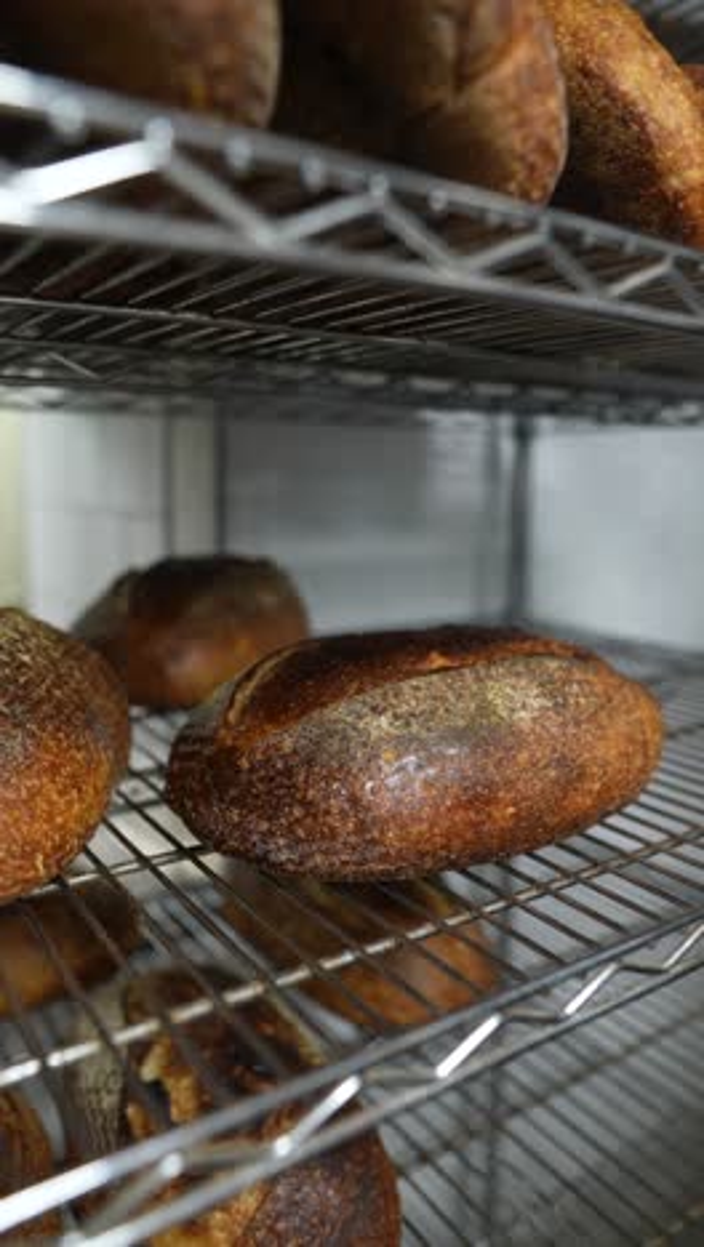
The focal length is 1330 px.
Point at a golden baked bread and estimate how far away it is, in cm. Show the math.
Pixel: (412, 755)
Endpoints: (172, 782), (657, 723)
Span in pixels = sqrt((657 - 172)^2 + (782 - 723)^2) = 489 px
Physical span: about 26.0 cm
Distance = focal length * physical span / span in pixels = 1330 * 26.0 / 489 = 70.7 cm
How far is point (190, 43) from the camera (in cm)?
54.1
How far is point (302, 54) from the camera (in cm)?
60.7
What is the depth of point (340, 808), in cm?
68.4
